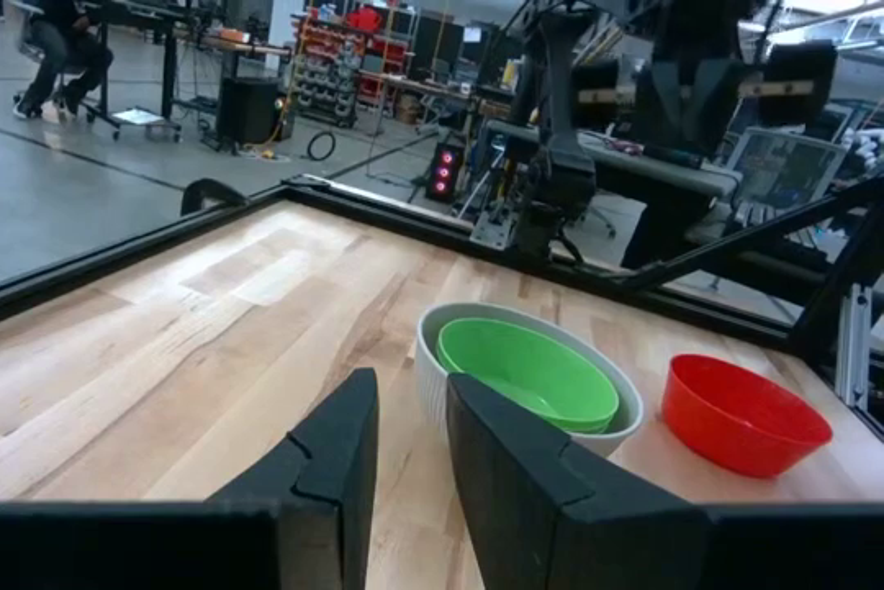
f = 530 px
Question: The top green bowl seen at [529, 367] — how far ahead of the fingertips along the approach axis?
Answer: 27.6 centimetres

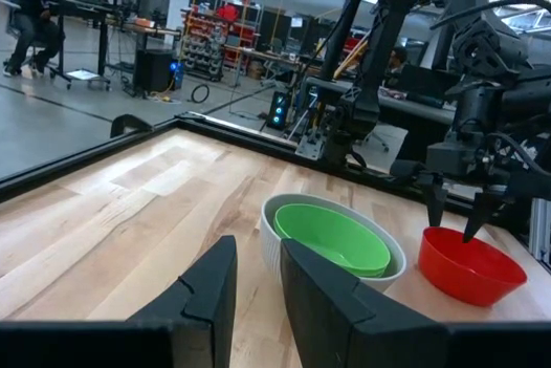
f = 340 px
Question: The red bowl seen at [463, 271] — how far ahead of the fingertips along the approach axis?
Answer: 26.7 centimetres

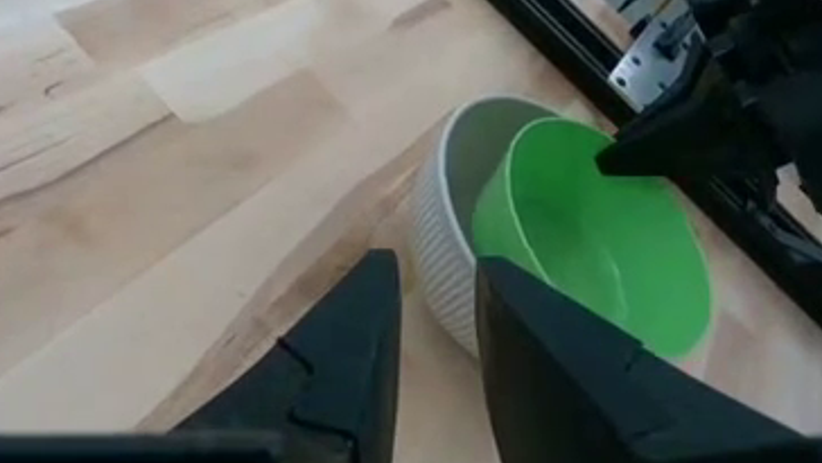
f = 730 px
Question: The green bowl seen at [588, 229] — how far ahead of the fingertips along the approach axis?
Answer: 25.7 centimetres

